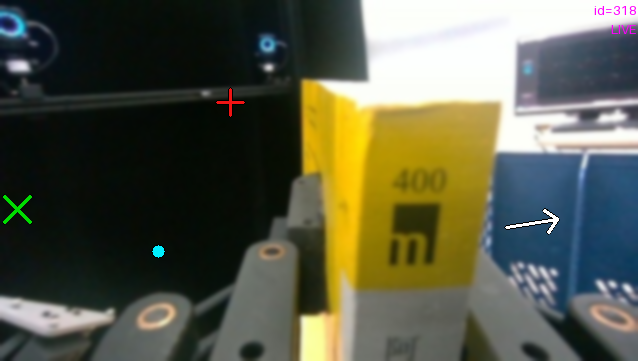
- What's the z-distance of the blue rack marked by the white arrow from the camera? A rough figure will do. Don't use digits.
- Thirty-six centimetres
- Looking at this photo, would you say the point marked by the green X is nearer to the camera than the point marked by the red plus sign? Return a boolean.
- True
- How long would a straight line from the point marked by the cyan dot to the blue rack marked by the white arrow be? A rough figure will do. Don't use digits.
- One hundred twenty-seven centimetres
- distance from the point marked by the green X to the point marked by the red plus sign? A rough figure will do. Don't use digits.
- Eighty-two centimetres
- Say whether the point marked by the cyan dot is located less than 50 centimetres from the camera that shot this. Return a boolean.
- False
